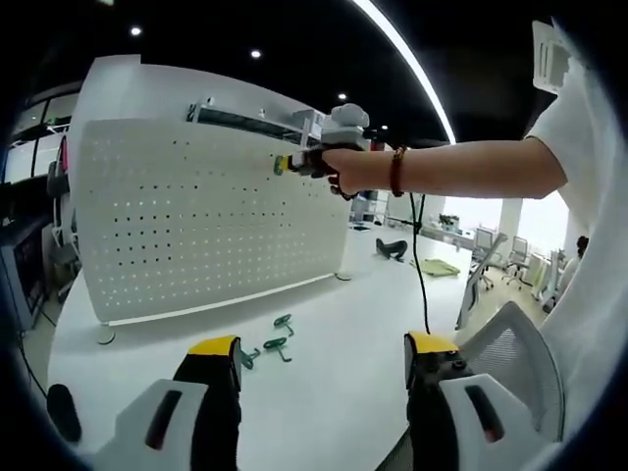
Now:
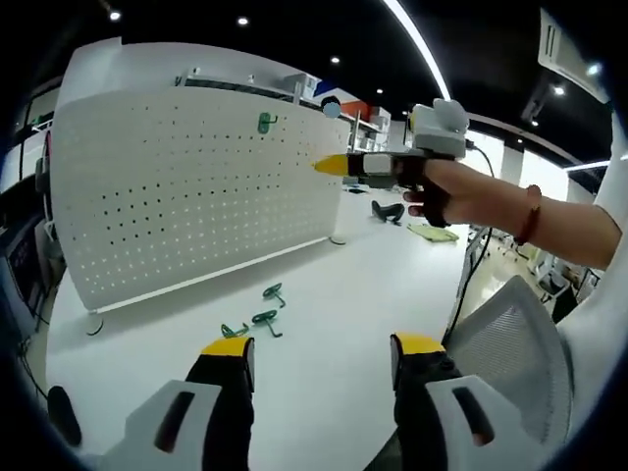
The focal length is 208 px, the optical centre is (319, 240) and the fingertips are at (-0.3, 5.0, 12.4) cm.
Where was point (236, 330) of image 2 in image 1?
[249, 354]
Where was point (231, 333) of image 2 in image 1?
[243, 355]
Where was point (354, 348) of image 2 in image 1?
[360, 373]
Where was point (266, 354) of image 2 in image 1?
[275, 377]
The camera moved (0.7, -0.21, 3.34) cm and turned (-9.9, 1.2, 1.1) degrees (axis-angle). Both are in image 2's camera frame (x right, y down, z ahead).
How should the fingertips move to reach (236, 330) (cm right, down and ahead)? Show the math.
In image 1: (249, 354)
Lens distortion: too large to triangulate
Depth by eye ≈ 28.5 cm
Right of the camera ≈ -12.9 cm
Down from the camera ≈ 14.1 cm
Offset = (right, down, depth) - fingertips = (-12.9, 14.1, 28.5) - (-0.3, 5.0, 12.4) = (-12.6, 9.1, 16.1) cm
Between the fingers? no
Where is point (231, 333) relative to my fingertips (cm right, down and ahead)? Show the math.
In image 1: (243, 355)
Lens distortion: too large to triangulate
Depth by eye ≈ 25.8 cm
Right of the camera ≈ -12.6 cm
Down from the camera ≈ 13.3 cm
Offset = (right, down, depth) - fingertips = (-12.6, 13.3, 25.8) - (-0.3, 5.0, 12.4) = (-12.3, 8.3, 13.4) cm
Between the fingers? no
